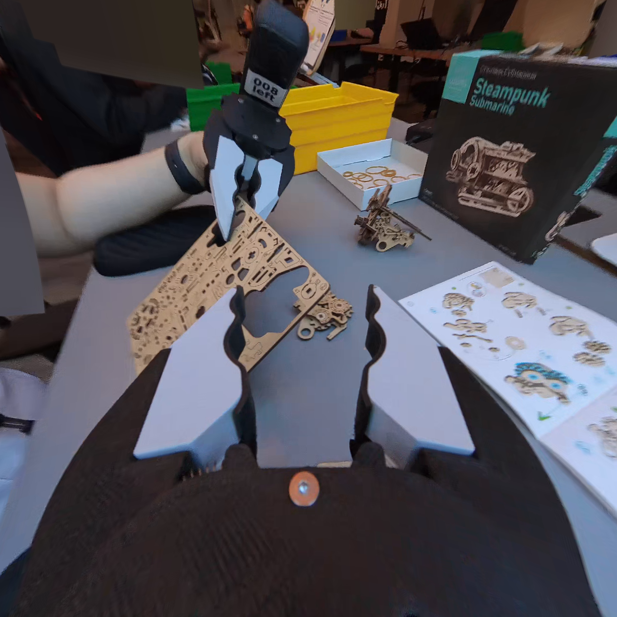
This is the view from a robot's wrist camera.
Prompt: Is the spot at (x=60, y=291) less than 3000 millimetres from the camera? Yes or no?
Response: yes

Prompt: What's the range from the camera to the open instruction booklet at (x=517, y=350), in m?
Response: 0.223

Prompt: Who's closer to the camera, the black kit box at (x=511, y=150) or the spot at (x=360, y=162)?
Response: black kit box at (x=511, y=150)

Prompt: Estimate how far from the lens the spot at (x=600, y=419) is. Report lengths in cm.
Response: 18.5

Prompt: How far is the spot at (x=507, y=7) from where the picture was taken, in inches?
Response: 79.5

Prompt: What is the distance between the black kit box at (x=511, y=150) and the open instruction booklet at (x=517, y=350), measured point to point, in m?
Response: 0.213

